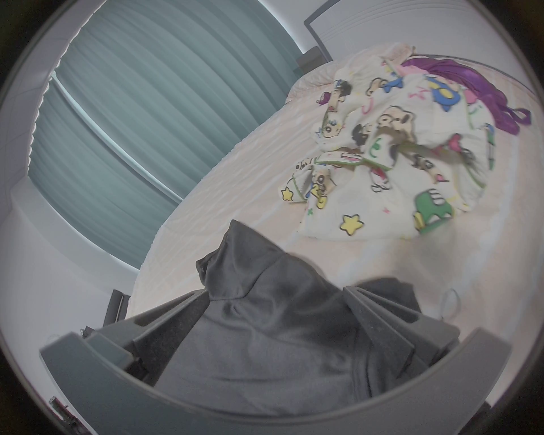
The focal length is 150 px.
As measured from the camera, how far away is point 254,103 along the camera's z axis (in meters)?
1.074

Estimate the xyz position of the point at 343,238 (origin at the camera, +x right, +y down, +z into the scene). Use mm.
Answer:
(72, 21, 137)

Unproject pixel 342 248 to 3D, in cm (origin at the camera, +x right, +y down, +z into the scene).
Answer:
(7.1, 3.1, 13.9)

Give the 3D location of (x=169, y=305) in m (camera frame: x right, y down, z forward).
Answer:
(-0.053, 0.045, 0.059)

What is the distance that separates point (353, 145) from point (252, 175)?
0.291m

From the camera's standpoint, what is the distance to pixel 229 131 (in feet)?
3.812

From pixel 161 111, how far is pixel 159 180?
640 millimetres

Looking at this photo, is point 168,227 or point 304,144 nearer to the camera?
point 304,144

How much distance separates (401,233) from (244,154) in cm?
63.9

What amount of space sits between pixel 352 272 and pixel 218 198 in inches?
17.97

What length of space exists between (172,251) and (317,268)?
554 mm

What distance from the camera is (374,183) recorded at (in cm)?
13.1

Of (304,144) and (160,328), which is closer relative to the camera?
(160,328)

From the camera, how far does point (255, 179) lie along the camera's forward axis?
0.372 m

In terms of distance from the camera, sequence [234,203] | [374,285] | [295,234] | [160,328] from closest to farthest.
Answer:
[160,328] < [374,285] < [295,234] < [234,203]

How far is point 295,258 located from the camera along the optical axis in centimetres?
15.5

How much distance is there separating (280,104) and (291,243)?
1.434m

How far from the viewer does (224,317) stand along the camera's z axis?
0.526 feet

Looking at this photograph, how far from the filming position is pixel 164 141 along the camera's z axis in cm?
102.7

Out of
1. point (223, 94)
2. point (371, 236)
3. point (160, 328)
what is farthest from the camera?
point (223, 94)

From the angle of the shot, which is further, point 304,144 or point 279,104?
point 279,104

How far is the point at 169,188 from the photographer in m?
1.282

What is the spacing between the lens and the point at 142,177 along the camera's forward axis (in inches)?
44.29
